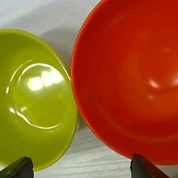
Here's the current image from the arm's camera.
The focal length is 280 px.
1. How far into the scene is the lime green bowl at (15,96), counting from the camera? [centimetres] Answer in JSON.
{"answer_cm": 27.1}
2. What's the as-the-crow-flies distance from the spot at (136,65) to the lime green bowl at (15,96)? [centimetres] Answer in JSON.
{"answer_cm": 12.3}
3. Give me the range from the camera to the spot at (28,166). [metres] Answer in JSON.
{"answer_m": 0.133}
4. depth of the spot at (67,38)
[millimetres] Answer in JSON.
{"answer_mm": 251}
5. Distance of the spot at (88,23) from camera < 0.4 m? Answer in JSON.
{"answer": true}
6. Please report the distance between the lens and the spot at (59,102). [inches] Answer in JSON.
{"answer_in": 10.0}
